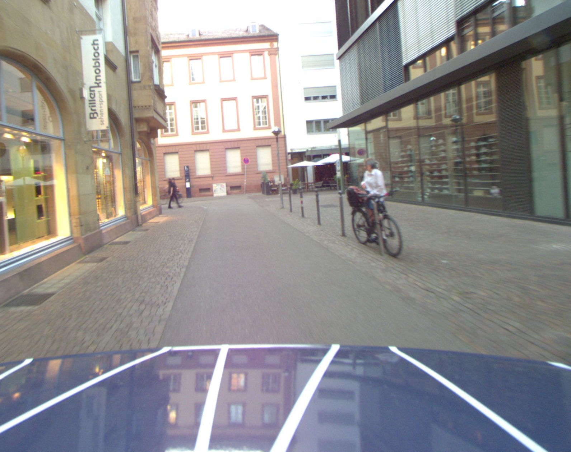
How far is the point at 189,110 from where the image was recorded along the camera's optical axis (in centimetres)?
2641

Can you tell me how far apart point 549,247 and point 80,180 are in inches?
358

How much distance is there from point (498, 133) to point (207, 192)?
22539mm

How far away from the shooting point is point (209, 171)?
27.7 meters

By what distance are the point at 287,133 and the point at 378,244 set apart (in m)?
23.6

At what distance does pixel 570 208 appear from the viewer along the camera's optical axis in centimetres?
806

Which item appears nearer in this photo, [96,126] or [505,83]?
[96,126]

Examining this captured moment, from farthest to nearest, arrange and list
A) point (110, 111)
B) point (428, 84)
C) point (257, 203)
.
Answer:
point (257, 203), point (428, 84), point (110, 111)

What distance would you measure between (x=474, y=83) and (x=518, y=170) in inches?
120

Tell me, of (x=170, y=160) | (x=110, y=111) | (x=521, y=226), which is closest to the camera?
(x=110, y=111)

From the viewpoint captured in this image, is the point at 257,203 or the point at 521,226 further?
the point at 257,203

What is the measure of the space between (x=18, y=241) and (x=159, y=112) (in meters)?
7.88

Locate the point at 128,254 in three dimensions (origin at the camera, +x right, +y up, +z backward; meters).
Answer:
(-3.66, -0.69, -7.18)

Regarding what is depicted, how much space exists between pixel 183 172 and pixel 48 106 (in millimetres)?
22257

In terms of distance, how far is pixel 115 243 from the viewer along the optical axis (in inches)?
323

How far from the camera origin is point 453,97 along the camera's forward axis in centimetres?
1073

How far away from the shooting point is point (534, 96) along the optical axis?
8155mm

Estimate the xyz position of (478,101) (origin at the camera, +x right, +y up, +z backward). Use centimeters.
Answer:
(494, 333, -936)

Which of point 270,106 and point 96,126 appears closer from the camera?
point 96,126

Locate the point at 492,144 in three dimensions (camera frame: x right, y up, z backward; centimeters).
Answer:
(524, 220, -948)

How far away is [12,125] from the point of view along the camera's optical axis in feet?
19.8

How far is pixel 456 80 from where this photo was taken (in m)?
9.48

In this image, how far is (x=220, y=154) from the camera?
1088 inches
